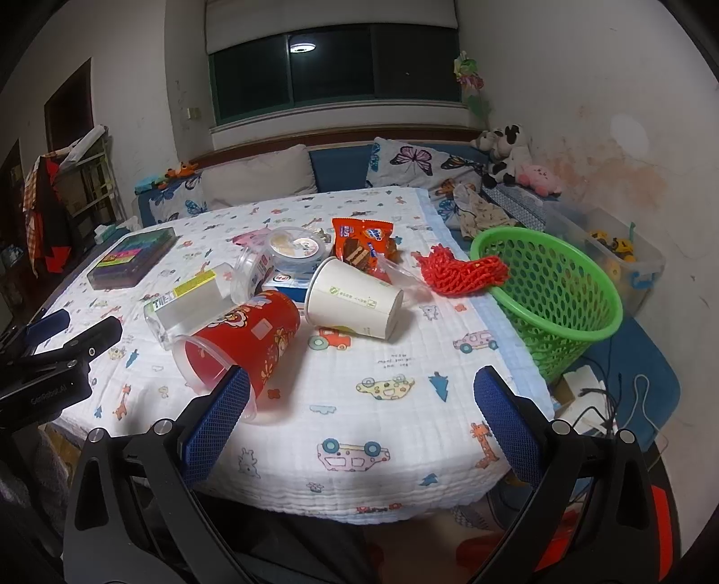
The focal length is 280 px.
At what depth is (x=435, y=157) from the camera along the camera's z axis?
4.105 feet

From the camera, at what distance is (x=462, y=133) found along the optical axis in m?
1.51

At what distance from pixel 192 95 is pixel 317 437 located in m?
2.30

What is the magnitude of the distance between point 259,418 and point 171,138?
1.89 meters

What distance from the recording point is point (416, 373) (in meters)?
0.24

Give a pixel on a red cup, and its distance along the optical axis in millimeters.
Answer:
(242,342), 198 millimeters

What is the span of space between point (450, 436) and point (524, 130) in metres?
1.48

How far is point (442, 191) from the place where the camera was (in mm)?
1236

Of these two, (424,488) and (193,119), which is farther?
(193,119)

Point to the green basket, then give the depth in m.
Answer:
[557, 288], 0.443 m

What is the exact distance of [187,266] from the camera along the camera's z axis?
464mm

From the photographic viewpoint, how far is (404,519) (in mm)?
229

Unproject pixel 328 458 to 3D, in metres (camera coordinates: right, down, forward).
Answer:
(-0.026, 0.130, 0.186)

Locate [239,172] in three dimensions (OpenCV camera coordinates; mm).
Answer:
(-614, -592, 1210)

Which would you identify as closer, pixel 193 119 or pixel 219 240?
pixel 219 240

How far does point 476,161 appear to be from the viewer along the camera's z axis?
4.314 ft

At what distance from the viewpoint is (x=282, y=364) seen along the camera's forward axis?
26.2 centimetres

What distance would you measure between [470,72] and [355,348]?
1.67 metres

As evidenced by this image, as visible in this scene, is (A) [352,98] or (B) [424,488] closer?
(B) [424,488]
